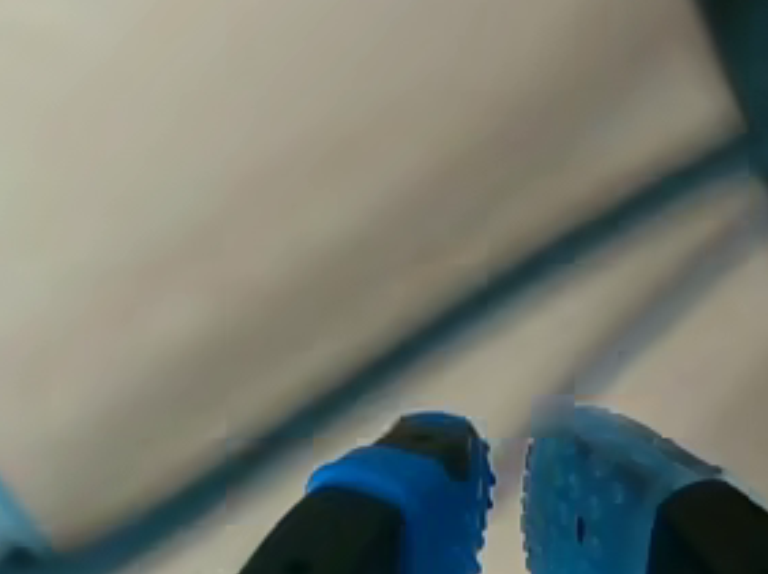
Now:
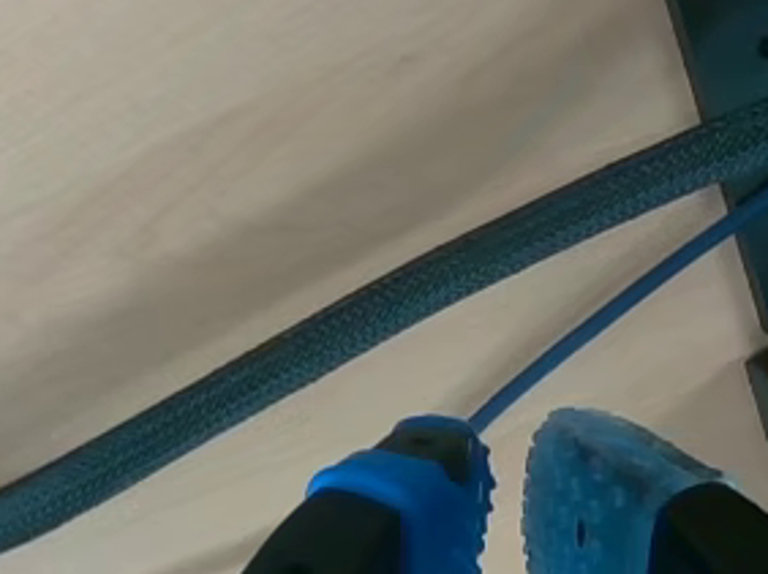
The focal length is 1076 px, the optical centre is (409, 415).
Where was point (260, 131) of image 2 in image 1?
[323, 164]
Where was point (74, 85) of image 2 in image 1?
[150, 138]
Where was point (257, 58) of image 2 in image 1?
[315, 97]
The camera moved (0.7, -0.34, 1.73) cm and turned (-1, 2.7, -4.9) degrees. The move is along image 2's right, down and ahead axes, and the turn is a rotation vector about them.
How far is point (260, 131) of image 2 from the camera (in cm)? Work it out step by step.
In image 1: (323, 164)
Lens distortion: small
Corrected for the turn = (323, 164) rotated by (1, -2.7, 4.9) degrees = (294, 134)
Disparity in x = 294 - 260 = 34 px
Pixels from centre = 294 - 409 = -115 px
Depth = (focal length × move right - pixels from centre × move ahead) / disparity = (1076 × 0.7 - (-115) × 1.73) / 34 = (753.2 - (-198.95)) / 34 = 952.15 / 34 = 28.0 cm
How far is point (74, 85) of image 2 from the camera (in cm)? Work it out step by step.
In image 1: (150, 138)
Lens distortion: small
Corrected for the turn = (150, 138) rotated by (1, -2.7, 4.9) degrees = (120, 91)
Disparity in x = 120 - 74 = 46 px
Pixels from centre = 120 - 409 = -289 px
Depth = (focal length × move right - pixels from centre × move ahead) / disparity = (1076 × 0.7 - (-289) × 1.73) / 46 = (753.2 - (-499.97)) / 46 = 1253.17 / 46 = 27.2 cm
